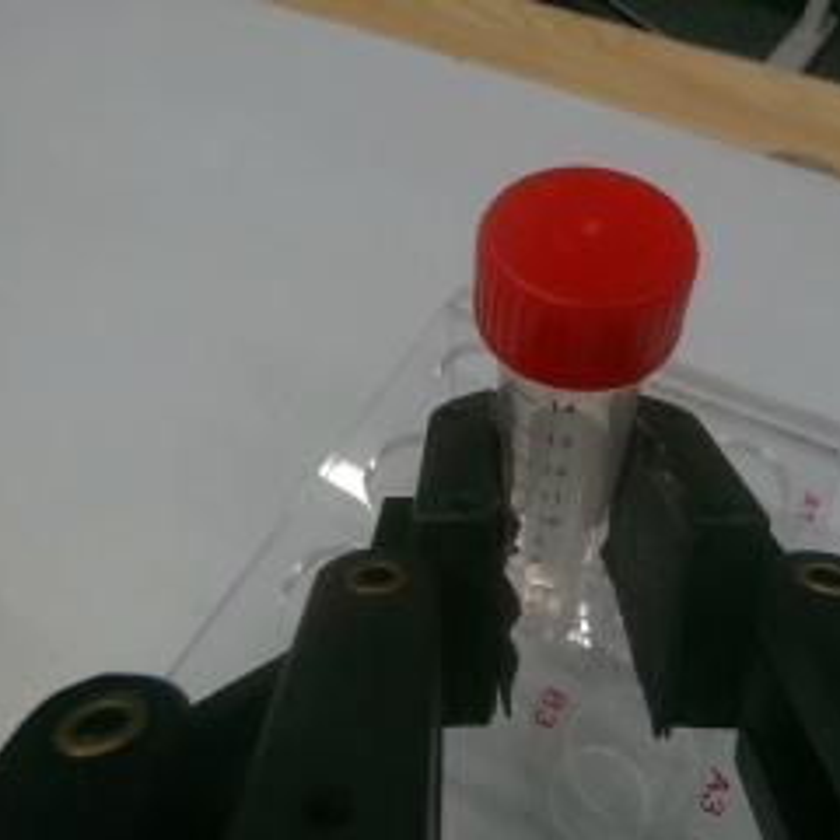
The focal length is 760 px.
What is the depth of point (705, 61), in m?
0.365
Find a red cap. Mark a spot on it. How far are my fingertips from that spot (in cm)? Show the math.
Where the fingertips would meet: at (542, 463), depth ≈ 11.2 cm
Red cap: at (589, 253), depth ≈ 5.8 cm
Forward = object depth − fingertip depth = 5.8 − 11.2 = -5.4 cm
Right of the fingertips ≈ -0.1 cm
Down from the fingertips ≈ -1.9 cm
Distance = √(forward² + right² + down²) = √((-5.4)² + (-0.1)² + (-1.9)²) = 5.7 cm
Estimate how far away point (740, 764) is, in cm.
7.3
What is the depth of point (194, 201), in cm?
28.1
